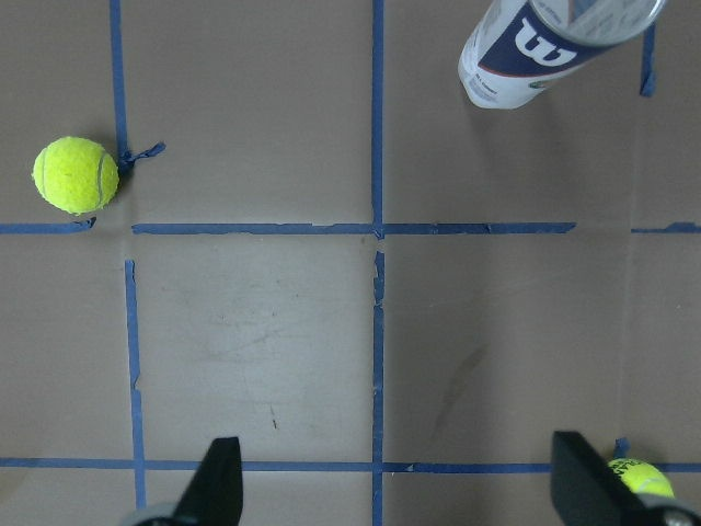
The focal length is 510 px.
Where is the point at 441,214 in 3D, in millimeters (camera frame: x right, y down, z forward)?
(82, -45, 480)

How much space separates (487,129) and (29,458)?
1.851 ft

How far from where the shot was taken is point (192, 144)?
1.563 ft

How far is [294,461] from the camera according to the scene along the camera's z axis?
51.3 centimetres

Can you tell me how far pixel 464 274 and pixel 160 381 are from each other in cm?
31.9

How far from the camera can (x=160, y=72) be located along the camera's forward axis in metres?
0.469

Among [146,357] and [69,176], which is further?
[146,357]

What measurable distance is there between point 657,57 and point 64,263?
59.1 cm

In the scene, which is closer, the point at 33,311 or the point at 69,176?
the point at 69,176

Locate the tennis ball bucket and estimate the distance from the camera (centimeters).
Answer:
(538, 48), 28.8 centimeters

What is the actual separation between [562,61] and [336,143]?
22.7 centimetres

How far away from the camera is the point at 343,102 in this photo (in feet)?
1.539

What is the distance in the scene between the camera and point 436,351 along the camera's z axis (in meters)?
0.496

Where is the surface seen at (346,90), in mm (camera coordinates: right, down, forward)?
(-8, -158, 468)

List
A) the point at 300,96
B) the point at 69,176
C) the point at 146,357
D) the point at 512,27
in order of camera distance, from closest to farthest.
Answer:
the point at 512,27
the point at 69,176
the point at 300,96
the point at 146,357

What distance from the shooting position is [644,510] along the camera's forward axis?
0.109 meters

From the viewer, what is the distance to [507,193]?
47.6 centimetres

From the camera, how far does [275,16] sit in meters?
0.461
